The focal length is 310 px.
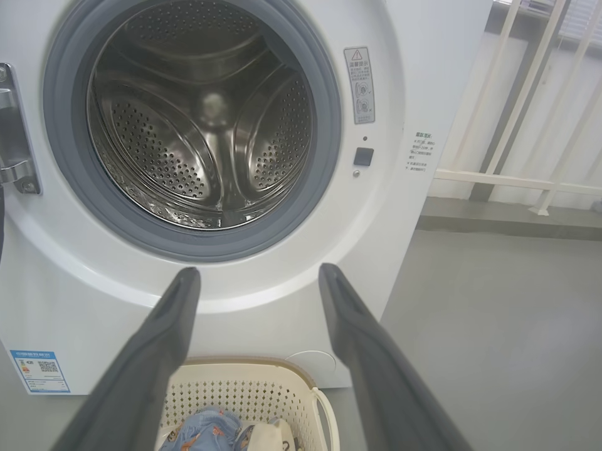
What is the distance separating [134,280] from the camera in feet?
1.360

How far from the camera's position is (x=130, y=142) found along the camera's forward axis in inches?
25.41

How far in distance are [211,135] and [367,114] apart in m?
0.411

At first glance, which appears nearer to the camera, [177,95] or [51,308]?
[51,308]

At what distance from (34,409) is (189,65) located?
69.4 centimetres

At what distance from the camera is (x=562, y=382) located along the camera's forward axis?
2.419 feet

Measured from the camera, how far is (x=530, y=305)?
1.010 metres

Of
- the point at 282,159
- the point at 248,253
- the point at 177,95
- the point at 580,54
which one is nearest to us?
the point at 248,253

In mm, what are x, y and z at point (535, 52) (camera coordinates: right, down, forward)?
(955, -709, 1339)

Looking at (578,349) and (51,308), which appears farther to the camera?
(578,349)

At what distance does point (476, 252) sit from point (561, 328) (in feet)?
1.365

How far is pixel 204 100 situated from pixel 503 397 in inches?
35.46

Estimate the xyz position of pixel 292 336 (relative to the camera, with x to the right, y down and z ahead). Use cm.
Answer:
(-1.3, 18.4, 50.0)

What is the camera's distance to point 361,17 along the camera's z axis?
0.335m

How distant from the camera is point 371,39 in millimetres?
348

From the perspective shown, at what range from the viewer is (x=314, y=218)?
43.4 cm

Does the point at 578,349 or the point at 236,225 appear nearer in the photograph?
the point at 236,225

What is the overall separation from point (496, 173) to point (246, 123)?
1389 mm

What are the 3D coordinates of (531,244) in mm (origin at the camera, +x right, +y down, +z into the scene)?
(1027, 88, 1450)

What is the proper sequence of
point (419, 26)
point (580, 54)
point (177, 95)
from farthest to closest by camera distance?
point (580, 54) → point (177, 95) → point (419, 26)

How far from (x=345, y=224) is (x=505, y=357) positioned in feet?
2.129

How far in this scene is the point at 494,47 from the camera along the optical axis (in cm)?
131.2

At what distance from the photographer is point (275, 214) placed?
1.403 ft
